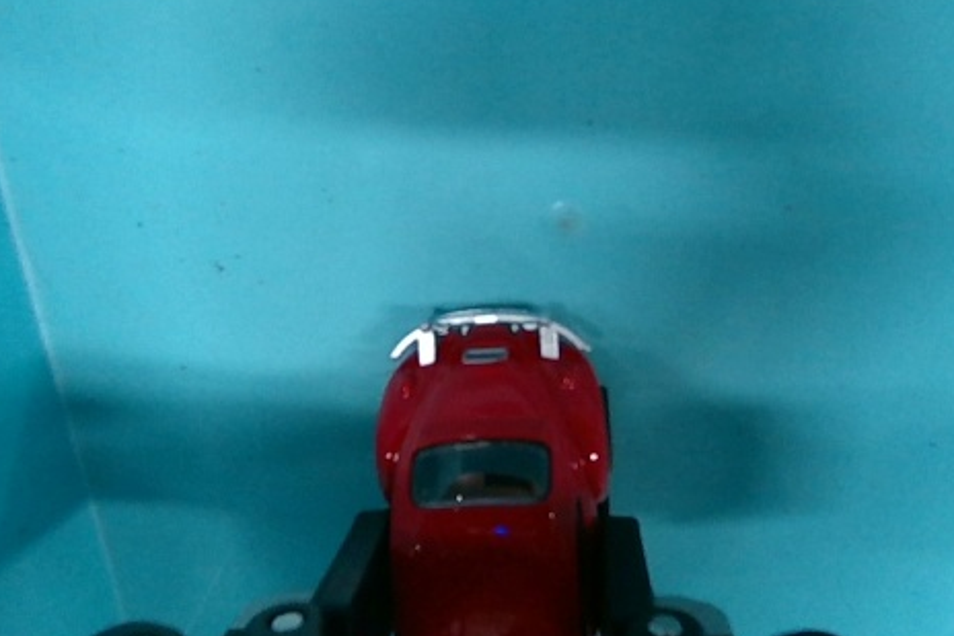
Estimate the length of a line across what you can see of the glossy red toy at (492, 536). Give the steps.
Actual size ≈ 3.8 cm
Edges: (391, 536), (597, 536)
Apparent size = 597 - 391 = 206 px
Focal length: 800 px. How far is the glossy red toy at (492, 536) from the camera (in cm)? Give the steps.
Depth = focal length × actual size / apparent size = 800 × 3.8 / 206 = 14.8 cm
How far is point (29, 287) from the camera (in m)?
0.167
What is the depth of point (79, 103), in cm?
14.7
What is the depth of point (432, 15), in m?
0.142
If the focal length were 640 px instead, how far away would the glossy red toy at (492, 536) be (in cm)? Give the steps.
Depth = focal length × actual size / apparent size = 640 × 3.8 / 206 = 11.8 cm
